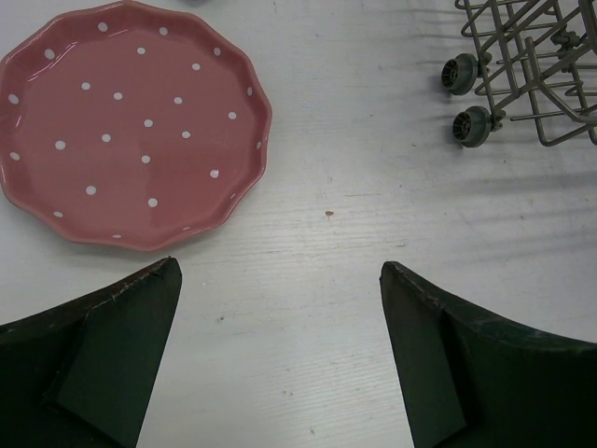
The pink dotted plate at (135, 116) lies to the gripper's left.
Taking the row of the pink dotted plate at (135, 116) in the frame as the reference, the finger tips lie below it.
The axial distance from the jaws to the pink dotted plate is 6 inches.
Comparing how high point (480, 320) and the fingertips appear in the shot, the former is lower.
